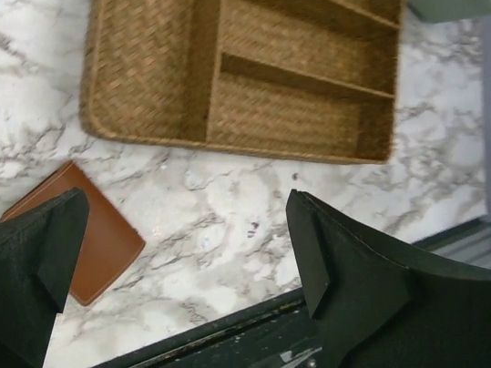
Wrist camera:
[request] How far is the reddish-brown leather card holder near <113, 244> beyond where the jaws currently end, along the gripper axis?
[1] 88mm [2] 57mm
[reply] 2
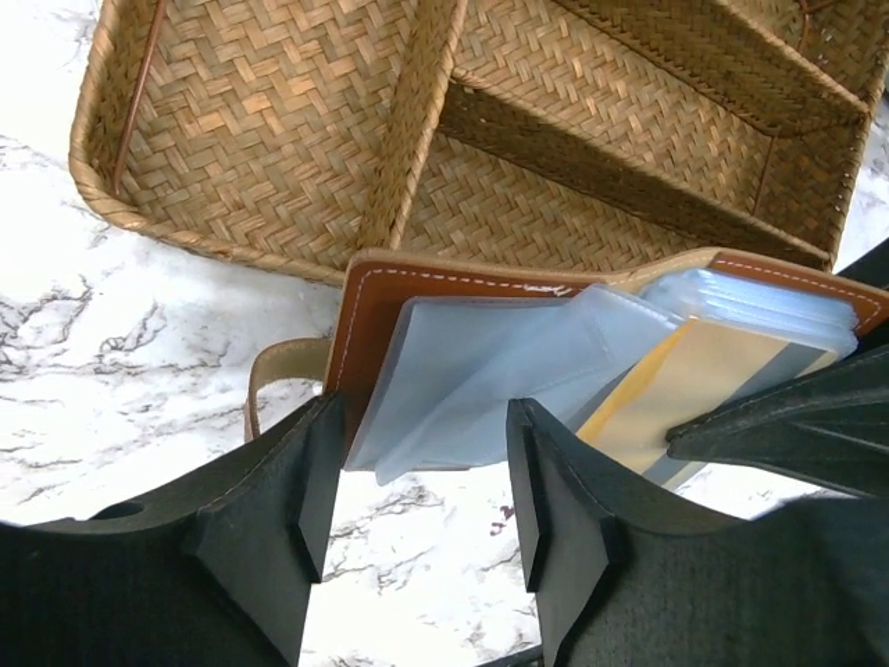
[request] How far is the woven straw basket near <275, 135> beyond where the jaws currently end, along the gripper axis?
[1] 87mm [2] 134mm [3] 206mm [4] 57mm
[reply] 2
